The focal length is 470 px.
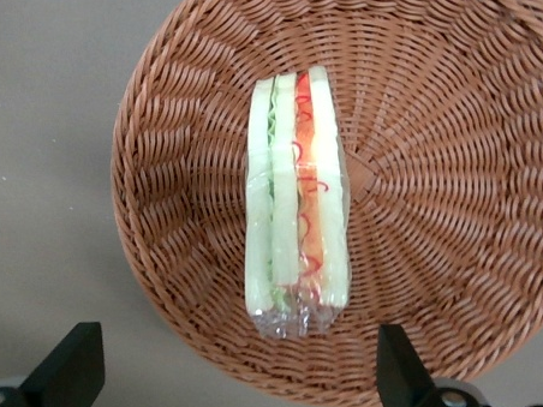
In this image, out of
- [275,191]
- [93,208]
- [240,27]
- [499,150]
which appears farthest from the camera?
[93,208]

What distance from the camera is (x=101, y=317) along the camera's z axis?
36.0cm

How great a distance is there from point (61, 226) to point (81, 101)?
93 mm

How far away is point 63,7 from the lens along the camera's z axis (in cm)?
31.3

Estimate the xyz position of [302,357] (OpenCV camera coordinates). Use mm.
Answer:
(21, 105, 323)

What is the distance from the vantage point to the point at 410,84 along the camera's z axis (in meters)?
0.301

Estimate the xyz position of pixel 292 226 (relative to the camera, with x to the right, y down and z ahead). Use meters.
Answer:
(0.010, 0.011, 0.228)

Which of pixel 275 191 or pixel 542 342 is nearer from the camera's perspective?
pixel 275 191

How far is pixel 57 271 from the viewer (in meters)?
0.354

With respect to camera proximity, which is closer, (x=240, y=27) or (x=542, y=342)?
(x=240, y=27)

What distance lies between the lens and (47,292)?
35.8 cm

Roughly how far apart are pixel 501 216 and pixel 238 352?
20.1 cm

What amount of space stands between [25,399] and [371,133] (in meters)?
0.251

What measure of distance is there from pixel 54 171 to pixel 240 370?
0.192m

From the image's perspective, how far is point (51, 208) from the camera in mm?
344

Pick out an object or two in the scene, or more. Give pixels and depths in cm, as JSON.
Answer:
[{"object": "sandwich", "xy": [297, 201], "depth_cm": 23.4}, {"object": "basket", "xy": [467, 127], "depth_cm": 30.6}]

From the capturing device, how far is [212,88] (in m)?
0.309

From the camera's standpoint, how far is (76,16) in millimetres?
314
